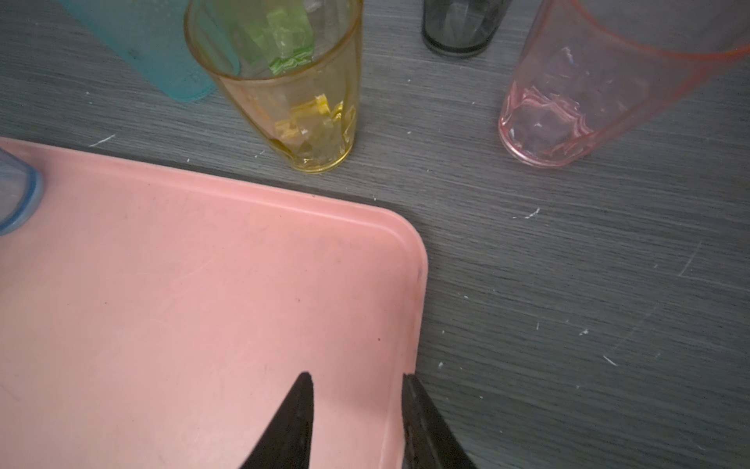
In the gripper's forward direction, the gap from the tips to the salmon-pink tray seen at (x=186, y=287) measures 8 cm.
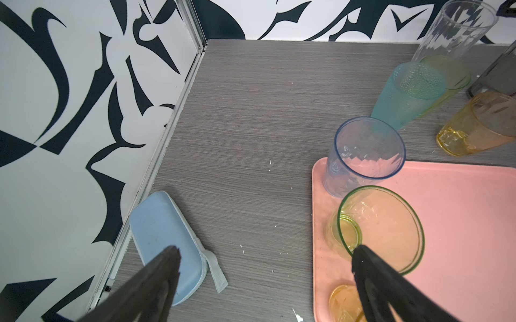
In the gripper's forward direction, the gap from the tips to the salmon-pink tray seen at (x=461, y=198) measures 19 cm.
